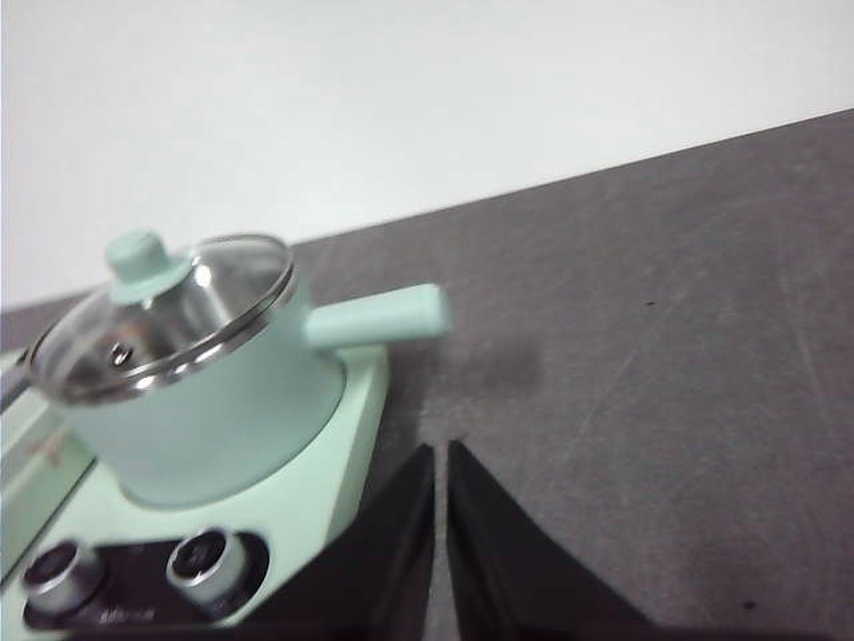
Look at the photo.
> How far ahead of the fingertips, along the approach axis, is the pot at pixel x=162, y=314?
About 19.6 cm, forward only.
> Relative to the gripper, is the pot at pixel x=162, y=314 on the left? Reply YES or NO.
YES
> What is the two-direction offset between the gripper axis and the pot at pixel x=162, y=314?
Shift 14.7 cm to the left and 4.2 cm down.
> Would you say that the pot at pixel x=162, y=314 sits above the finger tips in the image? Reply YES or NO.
YES.
